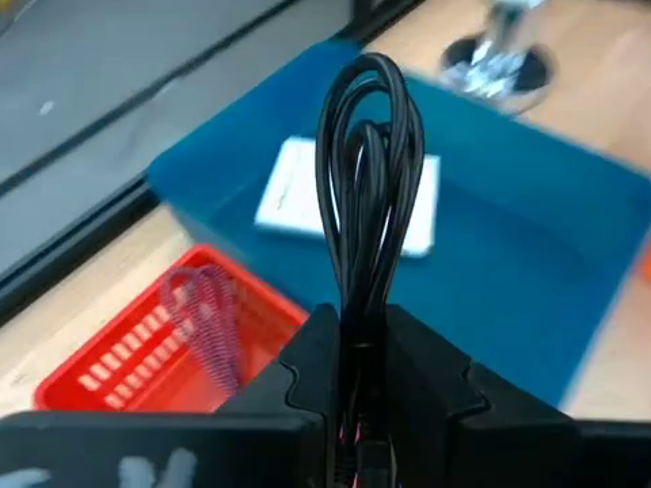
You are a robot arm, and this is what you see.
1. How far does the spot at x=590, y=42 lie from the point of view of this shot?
45.5 cm
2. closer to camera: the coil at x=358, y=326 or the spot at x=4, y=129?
the coil at x=358, y=326
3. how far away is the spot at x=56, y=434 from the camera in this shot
3.5 cm
